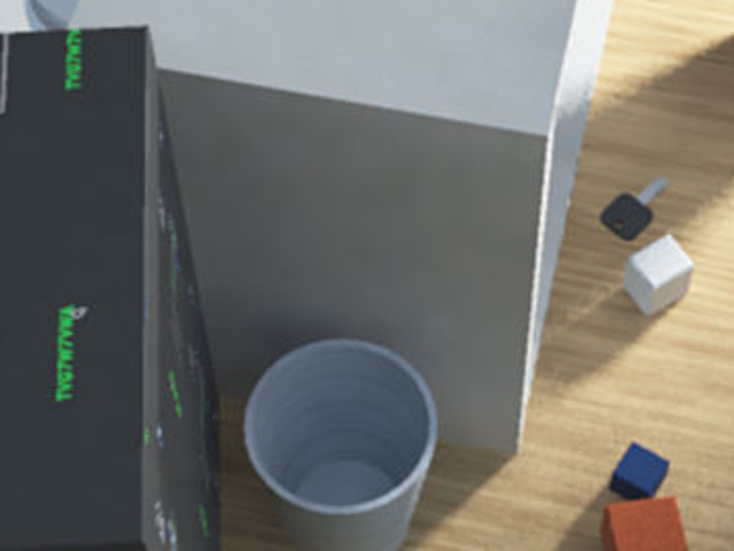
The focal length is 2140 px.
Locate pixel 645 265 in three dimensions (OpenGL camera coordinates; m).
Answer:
(0.129, 0.005, -0.990)

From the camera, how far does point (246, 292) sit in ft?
2.943

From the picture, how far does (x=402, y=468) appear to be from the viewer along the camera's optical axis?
37.24 inches

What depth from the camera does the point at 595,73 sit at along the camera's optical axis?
1.061 metres

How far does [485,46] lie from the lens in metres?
0.764

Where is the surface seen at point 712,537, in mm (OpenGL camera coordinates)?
(154, -117, -954)

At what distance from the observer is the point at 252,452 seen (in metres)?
0.874

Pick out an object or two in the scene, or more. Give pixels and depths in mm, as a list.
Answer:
- cube (645, 545): 919 mm

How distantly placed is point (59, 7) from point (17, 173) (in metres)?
0.254

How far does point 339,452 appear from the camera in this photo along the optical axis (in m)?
0.965

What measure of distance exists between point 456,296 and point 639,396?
6.48 inches

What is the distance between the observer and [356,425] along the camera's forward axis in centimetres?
94.6

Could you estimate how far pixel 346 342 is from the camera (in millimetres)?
898
